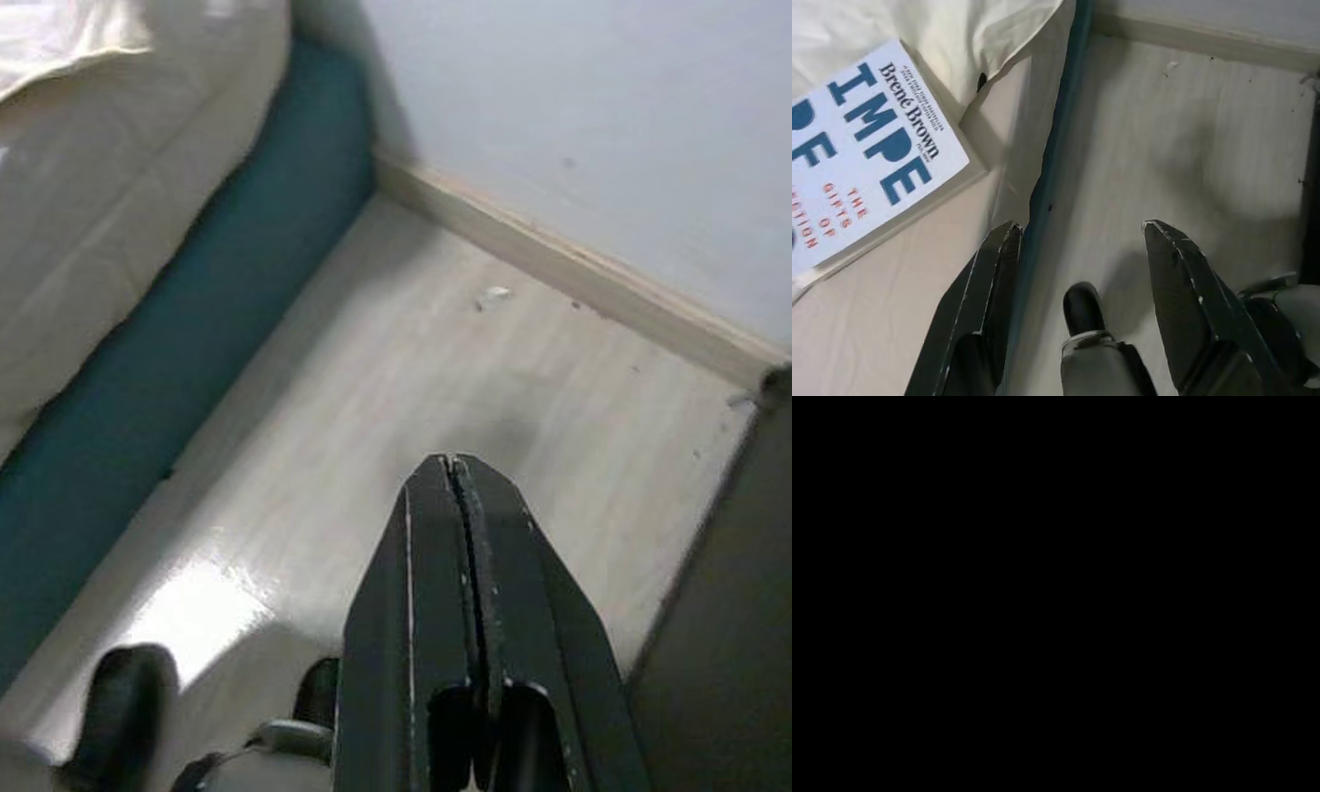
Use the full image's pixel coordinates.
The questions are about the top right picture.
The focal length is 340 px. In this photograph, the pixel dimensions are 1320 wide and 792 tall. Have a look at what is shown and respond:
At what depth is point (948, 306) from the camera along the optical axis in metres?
0.073

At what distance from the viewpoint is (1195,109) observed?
28.90 inches

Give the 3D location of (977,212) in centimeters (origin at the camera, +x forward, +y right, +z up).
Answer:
(33.4, -8.2, -1.4)

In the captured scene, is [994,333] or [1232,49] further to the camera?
[1232,49]

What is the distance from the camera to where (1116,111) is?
0.744 meters

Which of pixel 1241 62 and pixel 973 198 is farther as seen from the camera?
pixel 1241 62

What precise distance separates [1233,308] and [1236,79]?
80.3 cm

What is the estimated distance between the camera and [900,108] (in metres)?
0.290

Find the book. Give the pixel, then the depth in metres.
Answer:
(870, 156), 0.284 metres

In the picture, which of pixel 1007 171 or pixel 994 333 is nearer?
pixel 994 333

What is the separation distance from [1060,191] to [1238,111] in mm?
427

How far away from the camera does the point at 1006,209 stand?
369 millimetres

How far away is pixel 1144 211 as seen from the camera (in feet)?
2.339

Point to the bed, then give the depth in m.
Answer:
[900,313], 0.326 m

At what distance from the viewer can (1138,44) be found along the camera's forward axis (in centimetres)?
75.9

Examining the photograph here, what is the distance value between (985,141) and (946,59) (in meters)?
0.080

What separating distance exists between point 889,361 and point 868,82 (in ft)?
0.857

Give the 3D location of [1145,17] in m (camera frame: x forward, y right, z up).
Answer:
(0.692, 0.178, 0.375)

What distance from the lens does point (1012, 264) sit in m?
0.096
